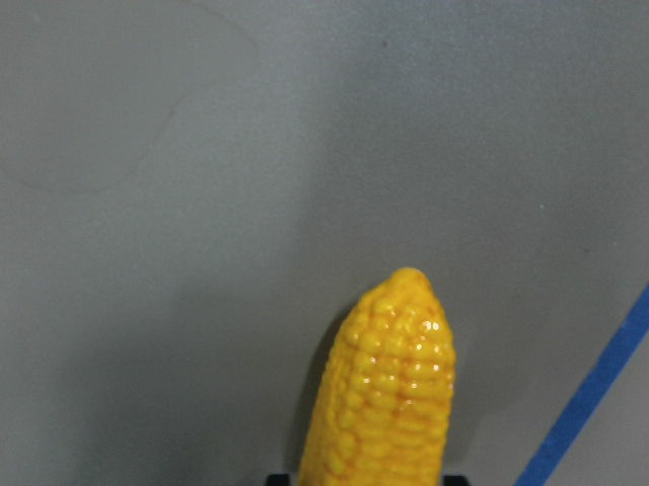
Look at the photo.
range to the spot at (152,262): 6 in
direct distance the spot at (152,262)–the spot at (492,282): 4 in
distance from camera to the corn at (390,385): 5 in
distance camera to the spot at (310,258): 6 in
measured distance the corn at (390,385) to the spot at (254,297): 2 in
the spot at (270,423) depth (from camera): 6 in
measured depth of the spot at (322,439): 5 in
the spot at (492,282) depth from viewpoint: 6 in
